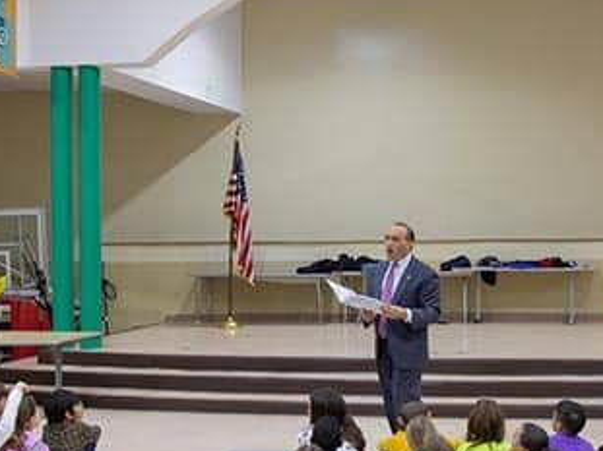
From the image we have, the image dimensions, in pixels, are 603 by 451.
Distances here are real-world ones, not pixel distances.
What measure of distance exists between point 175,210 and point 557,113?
5520mm

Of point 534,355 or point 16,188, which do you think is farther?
point 16,188

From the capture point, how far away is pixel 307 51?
1468cm

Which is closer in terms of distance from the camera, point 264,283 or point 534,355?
point 534,355

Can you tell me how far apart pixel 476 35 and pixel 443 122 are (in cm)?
128

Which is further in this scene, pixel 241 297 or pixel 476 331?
pixel 241 297

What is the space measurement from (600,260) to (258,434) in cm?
671

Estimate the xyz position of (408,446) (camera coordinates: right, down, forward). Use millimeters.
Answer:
(513, 1059, 4954)

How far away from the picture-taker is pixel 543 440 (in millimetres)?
4156

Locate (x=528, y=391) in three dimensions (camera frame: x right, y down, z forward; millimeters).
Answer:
(1909, 1405, 8607)

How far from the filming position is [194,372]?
9692 millimetres

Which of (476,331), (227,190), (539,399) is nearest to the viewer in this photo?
(539,399)

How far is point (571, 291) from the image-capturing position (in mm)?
12607

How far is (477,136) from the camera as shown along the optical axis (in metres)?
14.1

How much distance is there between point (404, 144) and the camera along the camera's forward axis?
47.1 ft

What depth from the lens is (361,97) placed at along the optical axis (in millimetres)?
14513

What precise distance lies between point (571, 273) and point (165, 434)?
6.79 metres

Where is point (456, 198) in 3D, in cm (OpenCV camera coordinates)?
(214, -37, 1420)

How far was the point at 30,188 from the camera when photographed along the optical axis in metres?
15.0

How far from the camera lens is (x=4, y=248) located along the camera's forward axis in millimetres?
14036

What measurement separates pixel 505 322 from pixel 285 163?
3.93m

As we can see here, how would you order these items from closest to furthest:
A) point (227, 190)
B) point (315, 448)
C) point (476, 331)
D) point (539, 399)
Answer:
1. point (315, 448)
2. point (539, 399)
3. point (476, 331)
4. point (227, 190)

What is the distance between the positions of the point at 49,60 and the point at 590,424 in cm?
628
